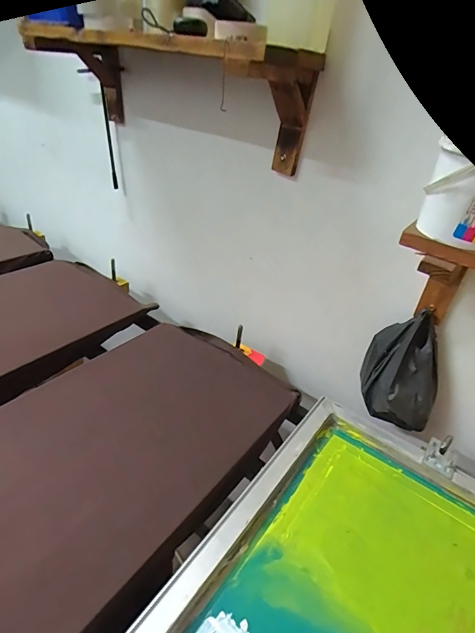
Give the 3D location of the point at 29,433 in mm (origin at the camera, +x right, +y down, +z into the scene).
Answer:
(-370, 208, 662)

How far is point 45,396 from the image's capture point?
718 millimetres

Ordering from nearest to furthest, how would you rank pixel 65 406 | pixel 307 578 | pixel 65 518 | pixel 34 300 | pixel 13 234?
pixel 307 578 < pixel 65 518 < pixel 65 406 < pixel 34 300 < pixel 13 234

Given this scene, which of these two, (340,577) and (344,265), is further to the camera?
(344,265)

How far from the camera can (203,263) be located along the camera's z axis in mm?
1536

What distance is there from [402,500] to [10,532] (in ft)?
1.982

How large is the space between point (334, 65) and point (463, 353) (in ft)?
1.940

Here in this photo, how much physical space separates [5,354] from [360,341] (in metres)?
1.079

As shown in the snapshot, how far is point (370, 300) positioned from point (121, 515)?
2.219ft

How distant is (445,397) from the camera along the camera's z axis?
0.759m

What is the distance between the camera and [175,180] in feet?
4.180

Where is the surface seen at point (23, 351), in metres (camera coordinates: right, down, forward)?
(-0.700, 0.114, 1.219)

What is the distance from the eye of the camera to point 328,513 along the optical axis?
593mm

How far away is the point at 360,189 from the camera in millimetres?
779

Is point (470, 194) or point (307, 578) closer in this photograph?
point (470, 194)

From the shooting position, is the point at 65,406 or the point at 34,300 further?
the point at 34,300

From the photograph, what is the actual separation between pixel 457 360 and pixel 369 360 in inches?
6.57

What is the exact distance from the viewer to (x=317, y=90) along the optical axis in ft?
2.317

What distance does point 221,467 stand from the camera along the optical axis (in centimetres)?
63.5

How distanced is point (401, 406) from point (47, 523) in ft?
2.071

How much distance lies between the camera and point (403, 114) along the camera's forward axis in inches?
27.23

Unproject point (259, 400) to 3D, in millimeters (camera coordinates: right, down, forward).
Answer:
(47, 178, 788)

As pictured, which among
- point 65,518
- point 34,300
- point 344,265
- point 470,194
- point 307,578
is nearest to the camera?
point 470,194
